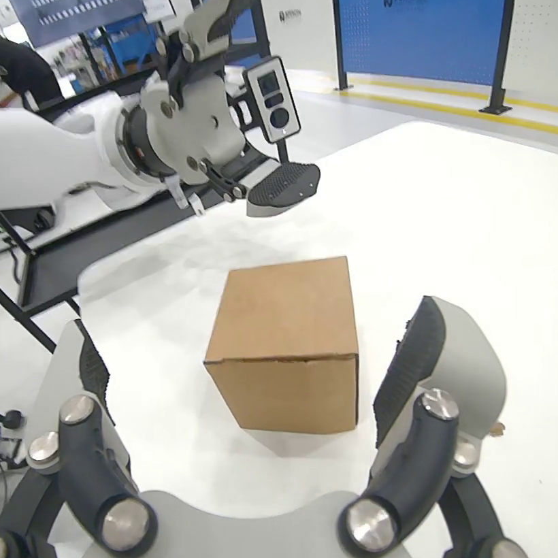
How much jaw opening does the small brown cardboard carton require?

7.9 cm

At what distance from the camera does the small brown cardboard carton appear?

16.9 cm

